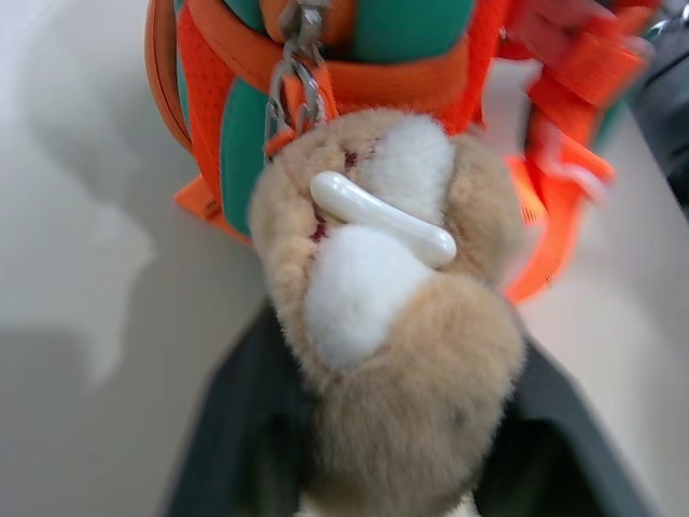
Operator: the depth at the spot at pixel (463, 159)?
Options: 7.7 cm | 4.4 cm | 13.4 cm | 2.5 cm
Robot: 7.7 cm
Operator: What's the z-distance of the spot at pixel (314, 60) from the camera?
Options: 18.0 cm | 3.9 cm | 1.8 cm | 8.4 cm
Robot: 8.4 cm
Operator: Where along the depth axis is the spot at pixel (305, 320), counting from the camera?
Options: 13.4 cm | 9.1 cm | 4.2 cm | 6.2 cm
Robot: 6.2 cm
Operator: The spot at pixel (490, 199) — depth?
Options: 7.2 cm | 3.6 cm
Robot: 7.2 cm
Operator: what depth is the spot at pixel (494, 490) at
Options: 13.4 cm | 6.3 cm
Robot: 6.3 cm
